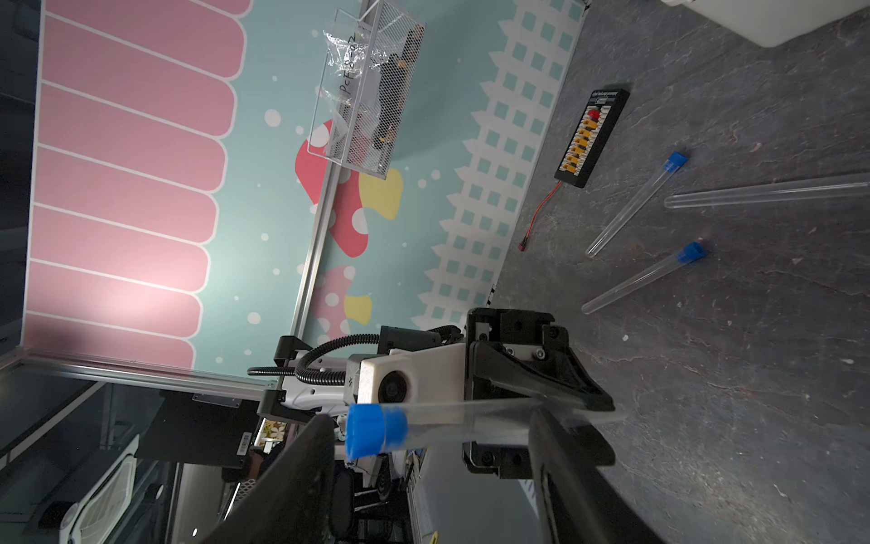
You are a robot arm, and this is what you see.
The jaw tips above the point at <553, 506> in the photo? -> Yes.
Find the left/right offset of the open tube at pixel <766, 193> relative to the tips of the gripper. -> It comes to 308 mm to the right.
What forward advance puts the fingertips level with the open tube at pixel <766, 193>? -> 215 mm or so.
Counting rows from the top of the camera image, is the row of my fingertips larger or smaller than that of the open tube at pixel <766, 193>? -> The row number is larger for the fingertips.
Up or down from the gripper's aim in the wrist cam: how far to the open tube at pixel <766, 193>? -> About 17 mm up.
